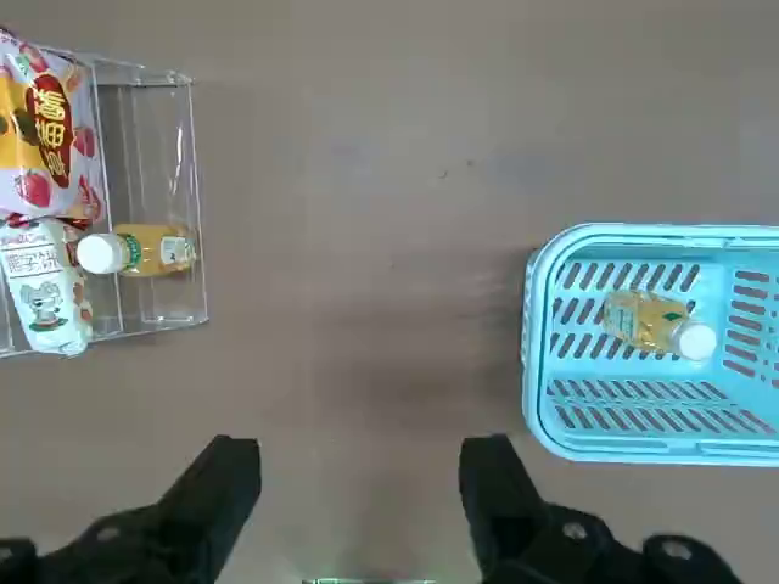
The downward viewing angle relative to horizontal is 80°.
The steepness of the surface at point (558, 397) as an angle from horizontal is 85°.
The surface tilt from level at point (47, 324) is 15°.
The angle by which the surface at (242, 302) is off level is 0°.
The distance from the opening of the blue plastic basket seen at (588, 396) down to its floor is 18.2cm.
